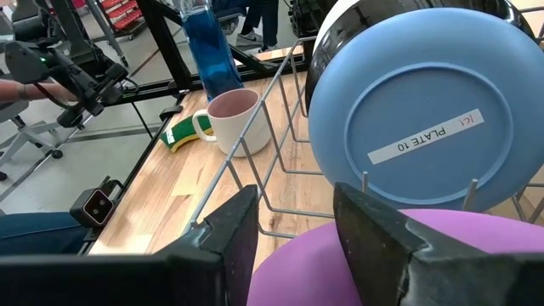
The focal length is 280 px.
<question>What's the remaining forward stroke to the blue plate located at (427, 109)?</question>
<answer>Looks like 3.8 inches.</answer>
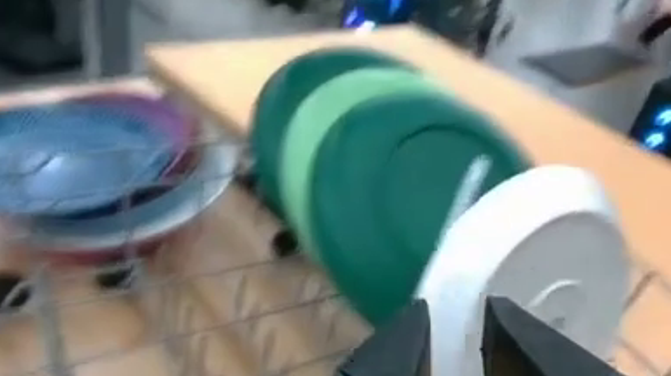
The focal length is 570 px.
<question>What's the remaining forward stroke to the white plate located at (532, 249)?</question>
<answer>Looks like 9.9 inches.</answer>
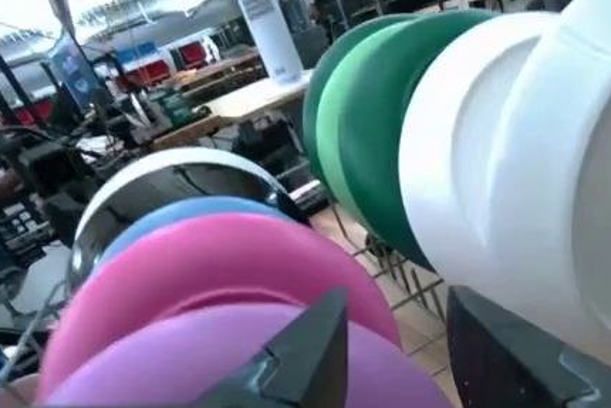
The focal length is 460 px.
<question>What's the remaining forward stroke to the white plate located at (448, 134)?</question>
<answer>Looks like 6.5 inches.</answer>
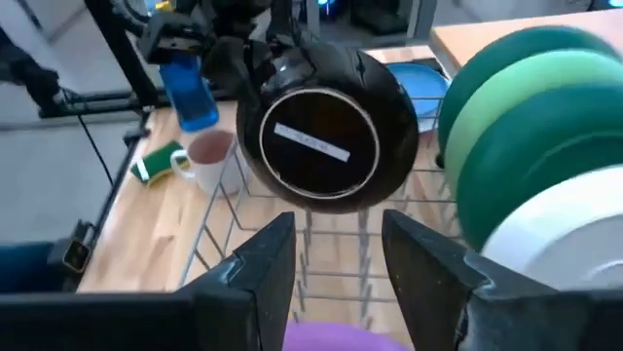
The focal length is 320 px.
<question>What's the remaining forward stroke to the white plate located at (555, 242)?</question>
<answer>Looks like 5.6 inches.</answer>
